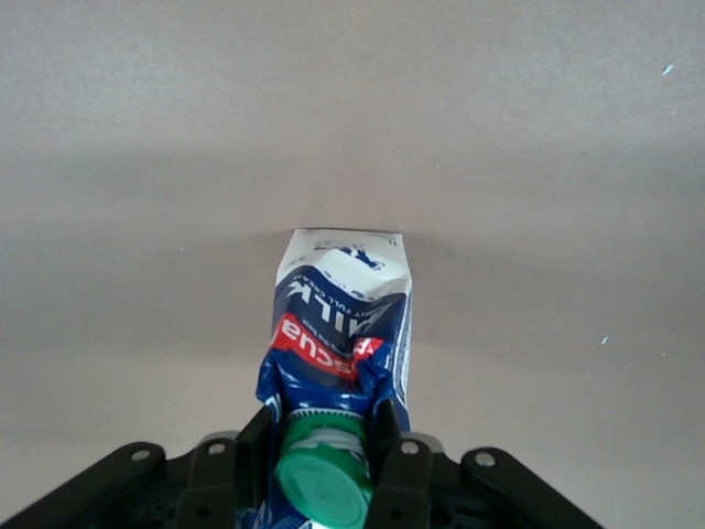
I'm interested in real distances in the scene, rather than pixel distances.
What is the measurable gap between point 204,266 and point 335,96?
0.496ft

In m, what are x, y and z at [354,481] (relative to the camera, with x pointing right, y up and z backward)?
(-0.001, -0.061, -0.122)

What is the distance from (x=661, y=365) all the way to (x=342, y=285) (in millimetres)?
272

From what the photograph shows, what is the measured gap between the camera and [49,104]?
28.1cm

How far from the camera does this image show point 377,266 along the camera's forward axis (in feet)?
0.73

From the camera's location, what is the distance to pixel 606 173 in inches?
10.78

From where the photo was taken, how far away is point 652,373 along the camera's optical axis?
31.9 centimetres

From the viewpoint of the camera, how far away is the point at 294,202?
11.51 inches

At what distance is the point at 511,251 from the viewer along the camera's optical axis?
0.29 meters

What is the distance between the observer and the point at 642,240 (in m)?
0.29

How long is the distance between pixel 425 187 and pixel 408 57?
0.08 metres

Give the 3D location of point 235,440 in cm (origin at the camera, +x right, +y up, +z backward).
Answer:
(-3.4, -4.8, -11.9)

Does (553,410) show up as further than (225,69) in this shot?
Yes

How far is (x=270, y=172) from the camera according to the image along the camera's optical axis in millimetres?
287

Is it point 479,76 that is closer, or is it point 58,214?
point 479,76

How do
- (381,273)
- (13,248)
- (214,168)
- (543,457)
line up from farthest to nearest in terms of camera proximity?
(543,457) → (13,248) → (214,168) → (381,273)

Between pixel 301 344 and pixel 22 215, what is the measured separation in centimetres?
28.0
